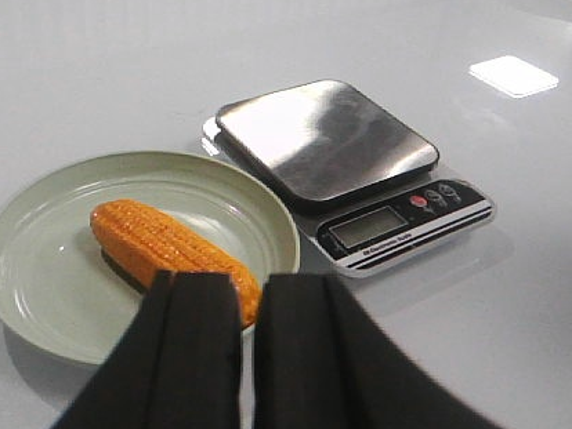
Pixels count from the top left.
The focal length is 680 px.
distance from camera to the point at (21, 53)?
Somewhere near 26.3 in.

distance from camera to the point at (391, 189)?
Somewhere near 19.8 in.

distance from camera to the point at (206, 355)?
Somewhere near 3.5 in.

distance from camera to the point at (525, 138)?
Somewhere near 24.8 in.

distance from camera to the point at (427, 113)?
Somewhere near 25.5 in.

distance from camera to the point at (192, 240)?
Somewhere near 16.1 in.

